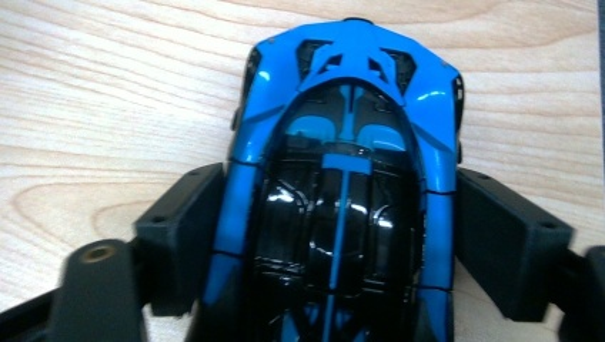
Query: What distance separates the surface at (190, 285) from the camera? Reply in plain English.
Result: The distance from the camera to the surface at (190, 285) is 2.7 in.
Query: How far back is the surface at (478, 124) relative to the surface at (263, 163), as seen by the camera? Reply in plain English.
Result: The surface at (478, 124) is farther from the camera than the surface at (263, 163) by 1.4 in.
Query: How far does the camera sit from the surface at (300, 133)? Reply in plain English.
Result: Along the camera's viewing axis, the surface at (300, 133) is 3.3 in out.
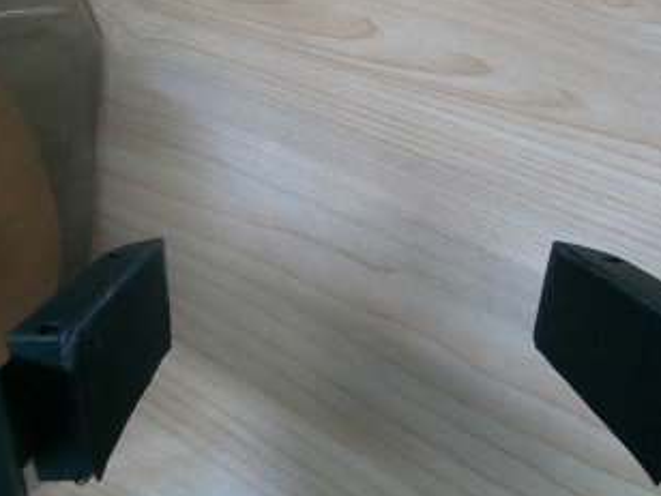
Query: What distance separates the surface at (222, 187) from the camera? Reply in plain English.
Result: The distance from the camera to the surface at (222, 187) is 6.9 in.
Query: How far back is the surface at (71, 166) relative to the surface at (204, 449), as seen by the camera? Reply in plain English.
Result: The surface at (71, 166) is farther from the camera than the surface at (204, 449) by 1.1 in.
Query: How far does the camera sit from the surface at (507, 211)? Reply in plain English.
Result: Along the camera's viewing axis, the surface at (507, 211) is 6.8 in out.
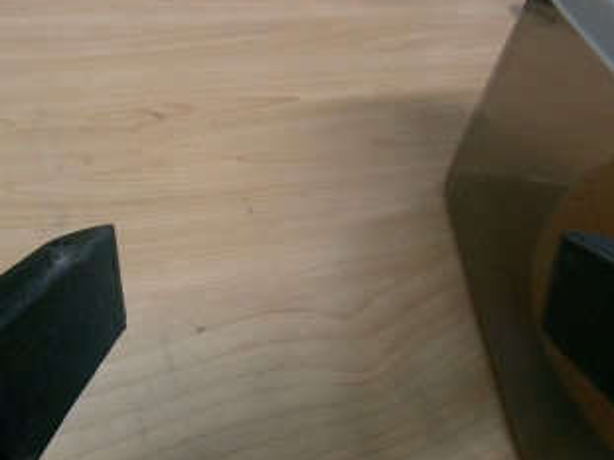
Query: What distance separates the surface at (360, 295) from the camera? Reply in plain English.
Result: The distance from the camera to the surface at (360, 295) is 8.1 in.
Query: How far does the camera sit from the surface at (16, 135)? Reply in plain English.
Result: Along the camera's viewing axis, the surface at (16, 135) is 9.0 in out.
